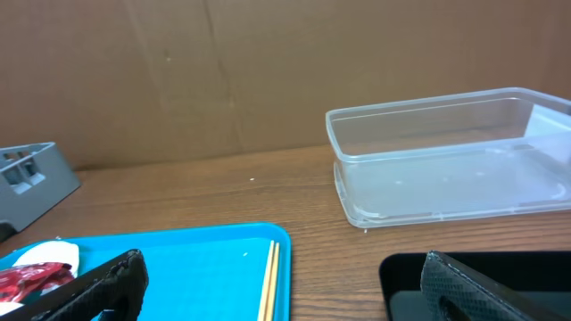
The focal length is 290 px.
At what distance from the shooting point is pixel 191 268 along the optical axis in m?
0.351

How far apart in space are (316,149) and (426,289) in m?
0.528

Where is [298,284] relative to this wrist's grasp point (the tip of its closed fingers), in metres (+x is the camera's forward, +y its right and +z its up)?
(0.215, 0.017, -0.100)

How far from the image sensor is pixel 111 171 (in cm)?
68.3

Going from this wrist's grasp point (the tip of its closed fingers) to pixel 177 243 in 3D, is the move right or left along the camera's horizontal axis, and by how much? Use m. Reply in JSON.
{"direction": "left", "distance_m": 0.145}

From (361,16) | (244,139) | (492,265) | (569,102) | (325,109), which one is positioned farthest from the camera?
(244,139)

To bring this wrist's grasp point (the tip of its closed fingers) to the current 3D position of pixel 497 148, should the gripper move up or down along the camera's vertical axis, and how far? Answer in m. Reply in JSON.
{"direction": "up", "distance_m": 0.047}

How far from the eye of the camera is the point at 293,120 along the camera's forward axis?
2.007 feet

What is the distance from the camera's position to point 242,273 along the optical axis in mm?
332

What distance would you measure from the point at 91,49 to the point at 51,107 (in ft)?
0.595

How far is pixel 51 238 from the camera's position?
1.517 ft

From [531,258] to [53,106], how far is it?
840 millimetres

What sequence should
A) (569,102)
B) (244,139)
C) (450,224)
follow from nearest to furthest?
(450,224)
(569,102)
(244,139)

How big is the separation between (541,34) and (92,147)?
3.083ft

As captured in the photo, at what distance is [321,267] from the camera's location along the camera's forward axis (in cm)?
32.6

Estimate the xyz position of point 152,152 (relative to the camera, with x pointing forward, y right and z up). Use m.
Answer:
(0.670, -0.304, 0.015)

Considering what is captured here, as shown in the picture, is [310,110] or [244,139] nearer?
[310,110]

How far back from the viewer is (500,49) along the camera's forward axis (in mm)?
522

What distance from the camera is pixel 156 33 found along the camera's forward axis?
54.5cm

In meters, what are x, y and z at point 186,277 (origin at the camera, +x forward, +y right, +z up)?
(0.340, -0.113, -0.140)

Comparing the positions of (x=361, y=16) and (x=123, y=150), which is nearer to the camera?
(x=361, y=16)

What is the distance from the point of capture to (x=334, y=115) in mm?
468

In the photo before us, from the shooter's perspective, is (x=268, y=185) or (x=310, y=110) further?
(x=310, y=110)

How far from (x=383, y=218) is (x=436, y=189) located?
0.242 ft

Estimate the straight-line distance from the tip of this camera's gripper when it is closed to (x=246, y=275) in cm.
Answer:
25.5

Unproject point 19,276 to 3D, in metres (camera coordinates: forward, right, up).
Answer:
(0.322, -0.296, -0.132)

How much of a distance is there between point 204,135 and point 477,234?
523mm
